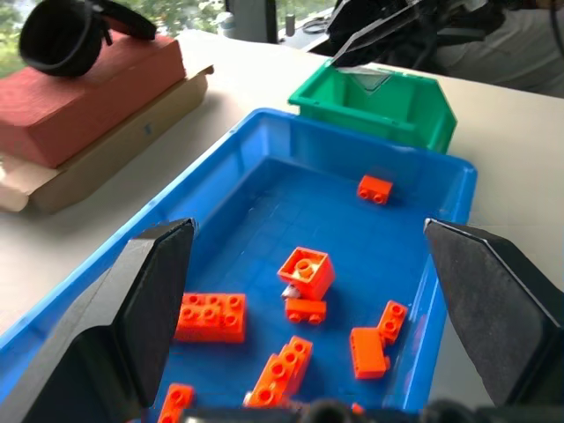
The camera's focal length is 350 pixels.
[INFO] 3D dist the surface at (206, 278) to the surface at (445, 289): 23.9cm
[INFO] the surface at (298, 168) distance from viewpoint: 38.7cm
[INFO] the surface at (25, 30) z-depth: 34.2cm
